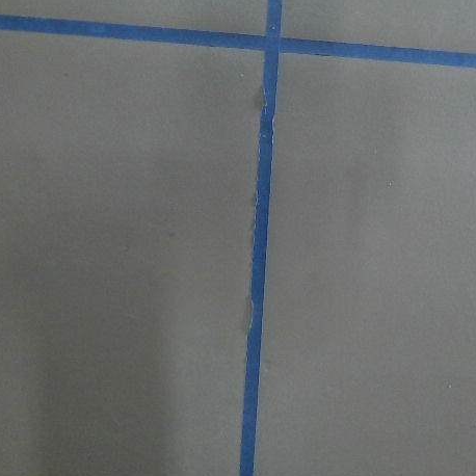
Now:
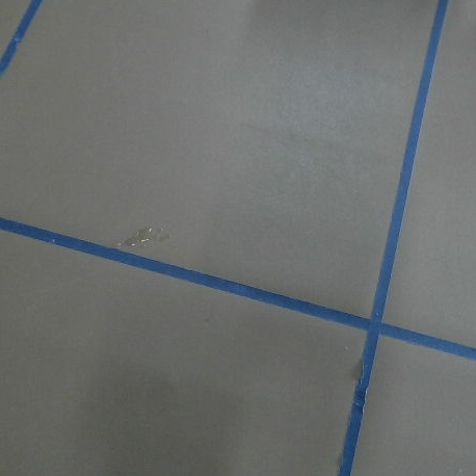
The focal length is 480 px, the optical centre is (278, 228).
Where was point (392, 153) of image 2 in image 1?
out of view
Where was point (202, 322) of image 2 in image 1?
[60, 78]
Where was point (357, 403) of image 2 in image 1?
[264, 135]
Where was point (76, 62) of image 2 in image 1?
out of view
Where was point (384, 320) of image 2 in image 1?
[282, 34]
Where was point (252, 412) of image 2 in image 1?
[144, 168]
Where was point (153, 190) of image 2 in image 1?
out of view
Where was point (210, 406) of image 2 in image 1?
[95, 172]
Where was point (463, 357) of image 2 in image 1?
[382, 60]
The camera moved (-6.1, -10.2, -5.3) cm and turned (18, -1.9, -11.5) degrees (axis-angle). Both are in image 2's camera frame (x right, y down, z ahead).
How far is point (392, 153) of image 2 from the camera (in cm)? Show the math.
In image 1: out of view, so can't triangulate
Depth by eye ≈ 46.2 cm
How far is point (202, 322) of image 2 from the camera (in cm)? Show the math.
In image 1: (60, 78)
Lens distortion: small
With the camera's turn undone = (60, 78) rotated by (-18, 1.9, 11.5) degrees = (108, 198)
Disparity in y = 198 - 322 = -124 px
Pixels from centre = 198 - 228 = -30 px
Depth = (focal length · move down - pixels from centre · move ahead) / disparity = (480 · (-10.2) - (-30) · (-5.3)) / (-124) = (-4896 - 159) / (-124) = -5055 / (-124) = 40.8 cm
